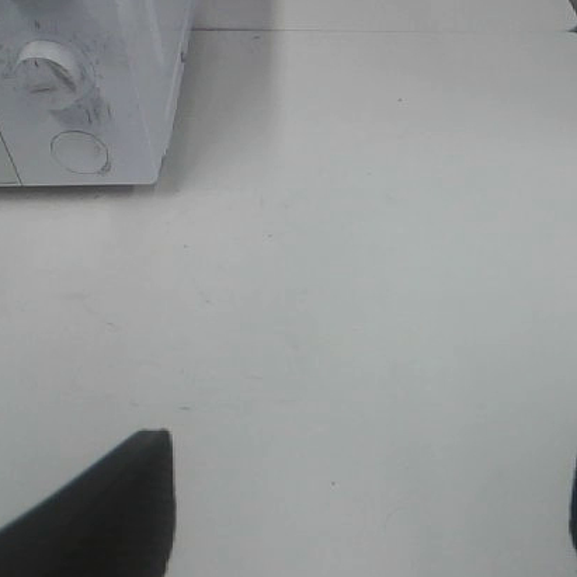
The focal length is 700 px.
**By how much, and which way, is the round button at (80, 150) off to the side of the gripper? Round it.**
19 centimetres left

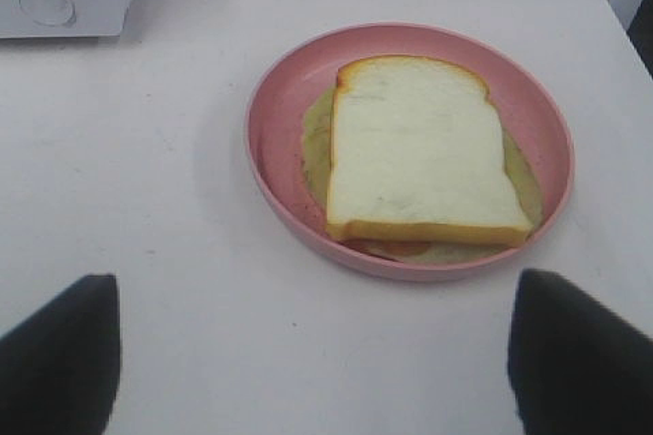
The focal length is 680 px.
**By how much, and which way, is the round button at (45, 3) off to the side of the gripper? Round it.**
18 centimetres left

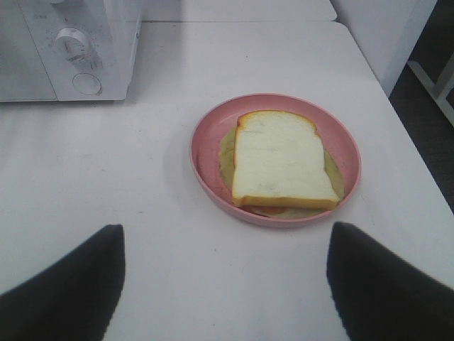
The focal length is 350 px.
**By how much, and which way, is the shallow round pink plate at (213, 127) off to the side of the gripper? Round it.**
1 centimetre left

